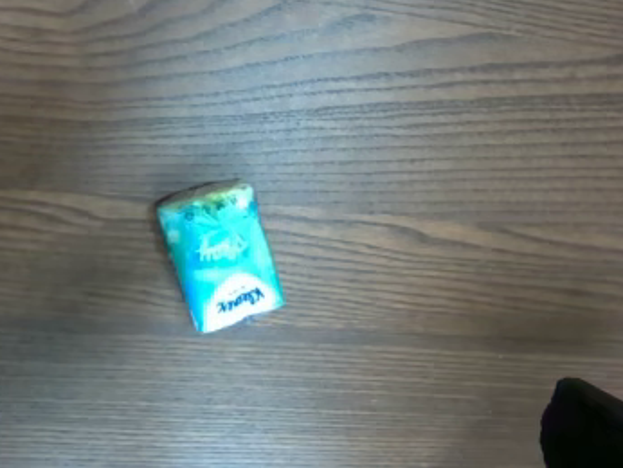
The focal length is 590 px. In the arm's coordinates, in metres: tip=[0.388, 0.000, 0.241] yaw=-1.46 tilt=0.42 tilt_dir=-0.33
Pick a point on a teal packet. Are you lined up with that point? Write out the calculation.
Teal packet: at (207, 215)
Where the gripper would land: (184, 230)
Offset right in the image: about 0.012 m
Offset up in the image: about 0.008 m
Image right, in the arm's axes = (cos(yaw), sin(yaw)) = (cos(-1.46), sin(-1.46)) = (0.111, -0.994)
Image up, in the arm's axes = (-sin(yaw), cos(yaw)) = (0.994, 0.111)
Move = offset right * image right + offset up * image up = 0.012 * (0.111, -0.994) + 0.008 * (0.994, 0.111) = (0.009, -0.011) m
Goal = tip + move = (0.388, 0.000) + (0.009, -0.011) = (0.397, -0.011) m
Distance to move = sqrt(0.009^2 + (-0.011)^2) = 0.014 m
Lined up (within 0.02 m)? 0.014 < 0.02, so yes
